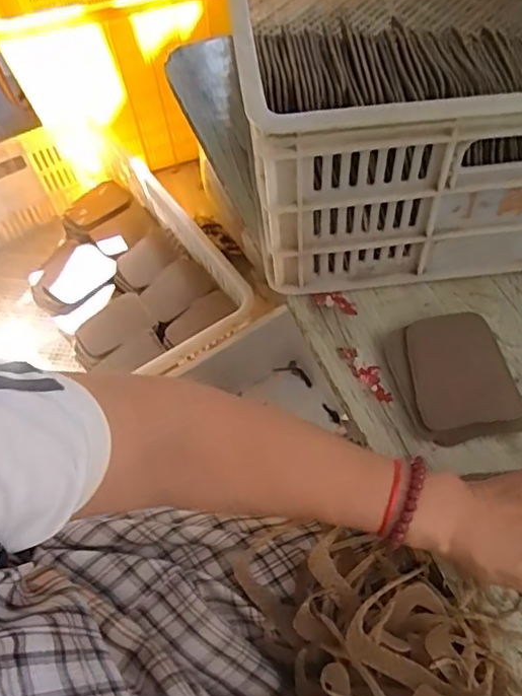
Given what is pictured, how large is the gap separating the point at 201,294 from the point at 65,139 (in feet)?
1.939

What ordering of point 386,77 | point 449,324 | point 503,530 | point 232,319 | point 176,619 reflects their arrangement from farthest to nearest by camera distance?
point 232,319 > point 449,324 > point 386,77 > point 176,619 > point 503,530

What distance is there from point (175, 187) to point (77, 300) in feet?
1.914

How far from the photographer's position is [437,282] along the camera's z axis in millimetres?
570

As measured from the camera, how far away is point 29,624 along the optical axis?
0.242 metres

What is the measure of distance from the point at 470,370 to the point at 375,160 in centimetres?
18.6

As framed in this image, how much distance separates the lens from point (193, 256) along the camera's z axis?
4.014 feet

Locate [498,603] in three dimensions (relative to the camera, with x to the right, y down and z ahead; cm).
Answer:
(17.5, 18.9, 39.5)

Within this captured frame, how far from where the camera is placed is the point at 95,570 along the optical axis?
0.434 metres

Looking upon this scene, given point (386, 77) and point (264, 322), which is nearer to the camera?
point (386, 77)

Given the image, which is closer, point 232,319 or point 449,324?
point 449,324

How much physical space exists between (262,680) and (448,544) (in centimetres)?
18.3

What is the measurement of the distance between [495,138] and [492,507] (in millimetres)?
281

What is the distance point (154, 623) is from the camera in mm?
426

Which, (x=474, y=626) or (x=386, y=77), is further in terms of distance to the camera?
(x=386, y=77)

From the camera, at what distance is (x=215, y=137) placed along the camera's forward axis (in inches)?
29.97

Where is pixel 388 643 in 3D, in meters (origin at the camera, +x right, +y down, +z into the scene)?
(0.089, 0.206, 0.375)

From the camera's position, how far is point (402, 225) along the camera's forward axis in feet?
1.704

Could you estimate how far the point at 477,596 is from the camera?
400mm

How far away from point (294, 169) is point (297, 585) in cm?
31.3

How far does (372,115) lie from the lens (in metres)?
0.421

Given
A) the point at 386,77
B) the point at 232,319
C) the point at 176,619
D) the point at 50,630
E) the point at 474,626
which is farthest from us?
the point at 232,319

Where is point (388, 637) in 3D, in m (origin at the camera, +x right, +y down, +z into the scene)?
(0.089, 0.202, 0.377)
